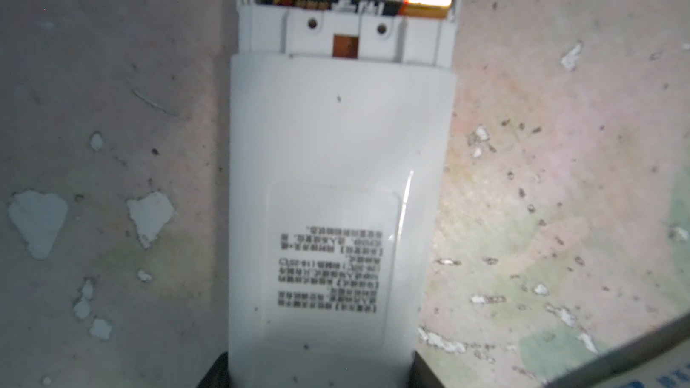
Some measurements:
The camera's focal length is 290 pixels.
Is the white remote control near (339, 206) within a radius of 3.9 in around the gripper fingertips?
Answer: Yep.
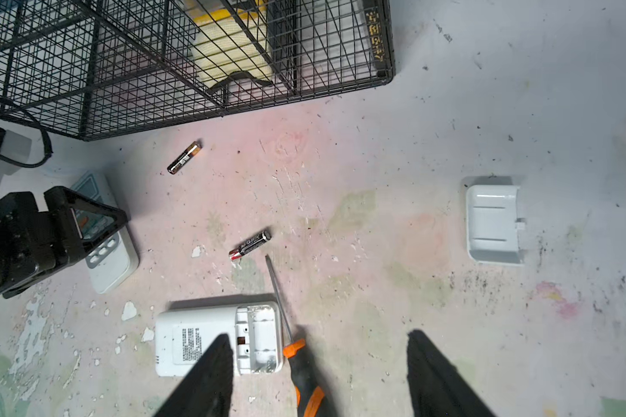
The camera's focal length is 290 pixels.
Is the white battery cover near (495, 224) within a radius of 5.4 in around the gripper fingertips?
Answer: Nope.
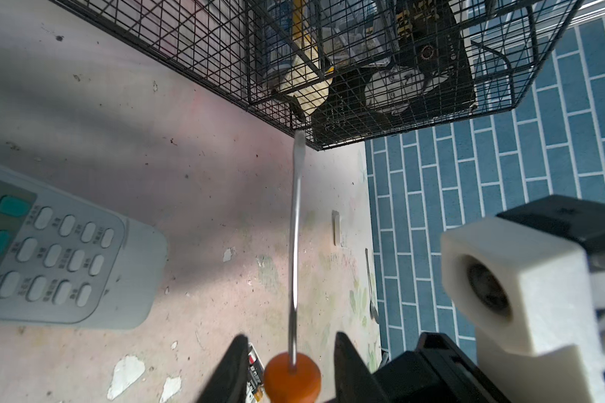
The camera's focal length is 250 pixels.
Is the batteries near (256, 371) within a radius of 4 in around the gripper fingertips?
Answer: Nope.
